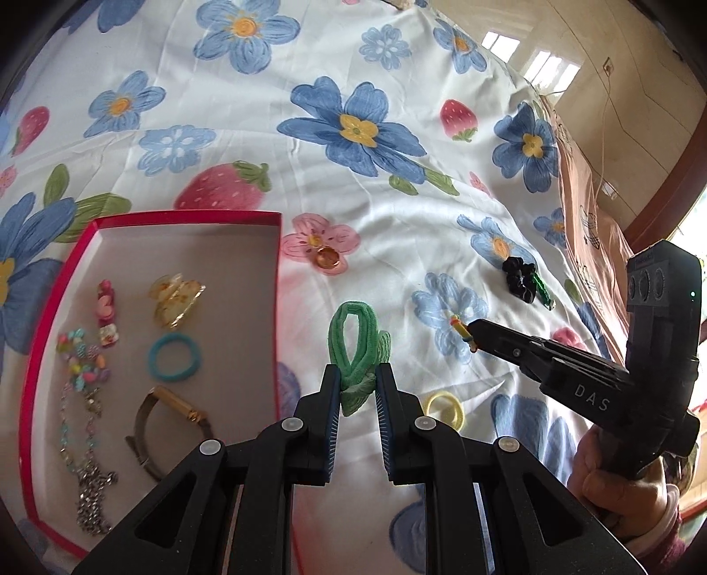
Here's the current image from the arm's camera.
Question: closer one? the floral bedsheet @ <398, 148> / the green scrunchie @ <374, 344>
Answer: green scrunchie

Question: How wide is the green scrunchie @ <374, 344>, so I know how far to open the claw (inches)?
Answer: 1.1

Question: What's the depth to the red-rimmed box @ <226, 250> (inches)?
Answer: 8.6

